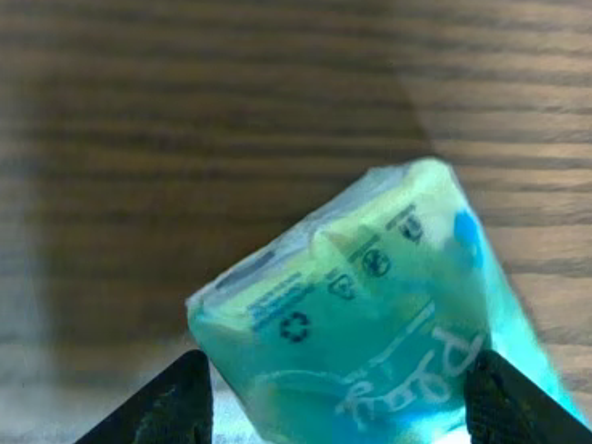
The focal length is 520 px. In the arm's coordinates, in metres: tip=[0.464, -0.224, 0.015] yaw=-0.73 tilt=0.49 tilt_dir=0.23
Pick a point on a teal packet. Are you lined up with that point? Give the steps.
Teal packet: pixel (344, 324)
Going straight down, the gripper lands at: (330, 382)
Offset right in the picture ~ -0.001 m
Offset up in the picture ~ 0.014 m
Picture right, in the arm's axes = (cos(yaw), sin(yaw)) = (cos(-0.73), sin(-0.73)) = (0.745, -0.667)
Picture up, in the arm's axes = (-sin(yaw), cos(yaw)) = (0.667, 0.745)
Move = offset right * picture right + offset up * picture up = -0.001 * (0.745, -0.667) + 0.014 * (0.667, 0.745) = (0.009, 0.011) m
Target = tip + move = (0.464, -0.224) + (0.009, 0.011) = (0.473, -0.213) m
Length of the move = sqrt(0.009**2 + 0.011**2) = 0.014 m
Lined up (within 0.02 m)? 0.014 < 0.02, so yes
